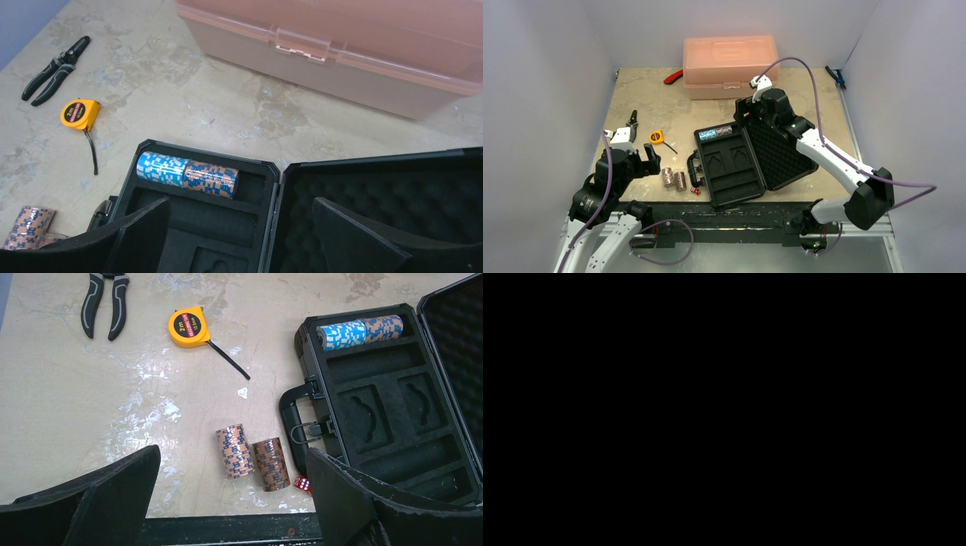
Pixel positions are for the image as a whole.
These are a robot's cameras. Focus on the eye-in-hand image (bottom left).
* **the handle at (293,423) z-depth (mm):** 366
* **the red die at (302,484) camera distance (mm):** 356
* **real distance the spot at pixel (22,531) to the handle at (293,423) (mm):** 333
